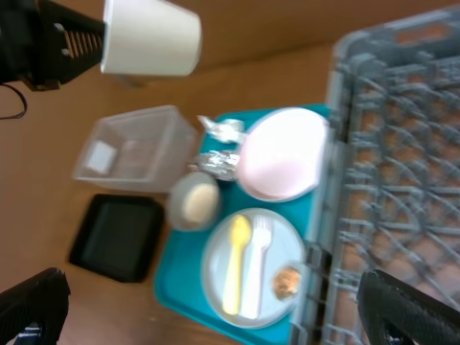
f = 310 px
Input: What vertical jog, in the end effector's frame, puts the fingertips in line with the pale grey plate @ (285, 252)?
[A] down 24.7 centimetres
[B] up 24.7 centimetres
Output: A
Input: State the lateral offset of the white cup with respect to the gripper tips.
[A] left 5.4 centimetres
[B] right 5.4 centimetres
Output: A
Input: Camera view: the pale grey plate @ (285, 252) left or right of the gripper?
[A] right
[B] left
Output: A
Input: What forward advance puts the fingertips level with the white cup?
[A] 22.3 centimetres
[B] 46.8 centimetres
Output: A
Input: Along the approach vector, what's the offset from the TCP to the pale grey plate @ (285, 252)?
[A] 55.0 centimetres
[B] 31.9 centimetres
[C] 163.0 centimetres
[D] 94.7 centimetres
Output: B
